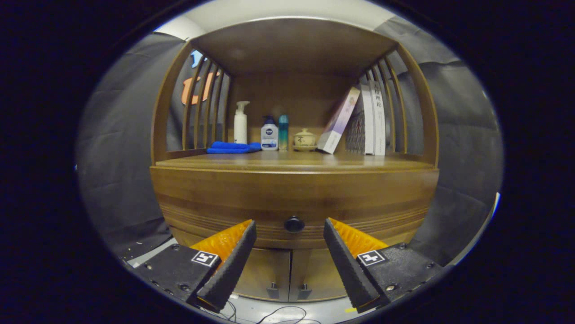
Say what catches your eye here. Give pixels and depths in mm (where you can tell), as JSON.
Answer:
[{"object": "countertop", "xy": [294, 161]}, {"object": "small dark round knob", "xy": [294, 223], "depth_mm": 176}, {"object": "white pump bottle", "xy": [241, 122], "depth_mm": 443}, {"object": "folded blue cloth", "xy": [233, 147], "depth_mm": 389}, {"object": "small lidded pot", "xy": [304, 139], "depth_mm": 443}]

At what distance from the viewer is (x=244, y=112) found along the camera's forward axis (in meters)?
0.458

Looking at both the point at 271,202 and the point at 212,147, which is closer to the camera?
the point at 271,202

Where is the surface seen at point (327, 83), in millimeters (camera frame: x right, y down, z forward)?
(144, -364, 479)

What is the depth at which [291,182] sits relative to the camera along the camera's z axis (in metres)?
0.180

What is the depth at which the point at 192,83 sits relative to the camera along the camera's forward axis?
251mm

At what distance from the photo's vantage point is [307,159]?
10.28 inches

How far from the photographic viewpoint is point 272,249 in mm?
196

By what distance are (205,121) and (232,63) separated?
0.268 m

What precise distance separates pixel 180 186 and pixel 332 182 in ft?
0.784

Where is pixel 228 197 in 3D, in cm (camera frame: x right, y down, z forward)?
(-8.9, 5.4, 18.6)

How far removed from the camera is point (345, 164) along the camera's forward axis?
0.652 ft

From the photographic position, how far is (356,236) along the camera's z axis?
3.86 inches

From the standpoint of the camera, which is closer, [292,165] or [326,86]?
[292,165]

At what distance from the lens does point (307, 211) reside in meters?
0.186

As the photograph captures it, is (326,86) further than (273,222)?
Yes

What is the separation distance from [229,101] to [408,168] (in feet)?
2.038

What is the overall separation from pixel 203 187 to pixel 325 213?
182mm
